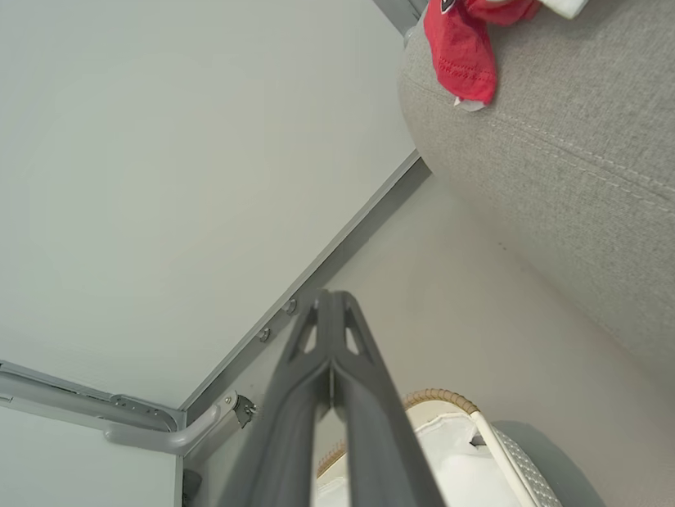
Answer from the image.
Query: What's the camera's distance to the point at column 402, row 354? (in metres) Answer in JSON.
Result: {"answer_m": 0.666}
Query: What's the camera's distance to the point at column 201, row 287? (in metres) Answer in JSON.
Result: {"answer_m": 0.814}
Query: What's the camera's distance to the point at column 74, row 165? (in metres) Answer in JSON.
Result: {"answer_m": 0.630}
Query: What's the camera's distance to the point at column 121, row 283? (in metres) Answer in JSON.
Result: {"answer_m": 0.760}
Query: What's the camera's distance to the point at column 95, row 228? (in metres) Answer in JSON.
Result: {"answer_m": 0.692}
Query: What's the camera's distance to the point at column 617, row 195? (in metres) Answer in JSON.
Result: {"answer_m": 0.199}
